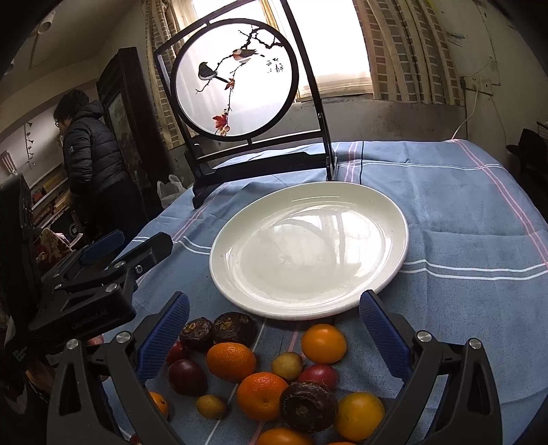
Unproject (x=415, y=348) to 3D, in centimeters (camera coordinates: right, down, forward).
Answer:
(5.5, 4.5, 6.0)

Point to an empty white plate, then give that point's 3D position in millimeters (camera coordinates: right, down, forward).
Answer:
(308,250), at (43, 22, 272)

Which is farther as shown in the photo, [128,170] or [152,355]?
[128,170]

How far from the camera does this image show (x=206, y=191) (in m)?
0.551

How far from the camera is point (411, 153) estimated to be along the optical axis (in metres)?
0.430

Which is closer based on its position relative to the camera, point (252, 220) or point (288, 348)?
point (288, 348)

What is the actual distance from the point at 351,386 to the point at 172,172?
1.770 metres

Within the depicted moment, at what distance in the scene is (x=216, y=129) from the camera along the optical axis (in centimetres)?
43.7

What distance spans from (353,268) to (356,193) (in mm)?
142

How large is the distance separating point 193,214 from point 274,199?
231 millimetres

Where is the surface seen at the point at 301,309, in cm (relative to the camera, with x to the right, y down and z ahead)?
(2.3, 6.9, 18.1)

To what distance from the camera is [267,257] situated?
282 millimetres

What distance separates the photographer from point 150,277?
11.98 inches

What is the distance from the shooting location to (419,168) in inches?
14.41

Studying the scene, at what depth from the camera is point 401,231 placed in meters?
0.212

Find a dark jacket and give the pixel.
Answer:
[92,154]

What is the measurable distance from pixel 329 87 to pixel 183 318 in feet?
3.747

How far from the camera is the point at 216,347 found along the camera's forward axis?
0.156m

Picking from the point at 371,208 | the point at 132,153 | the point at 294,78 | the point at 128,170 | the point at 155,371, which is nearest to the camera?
the point at 155,371
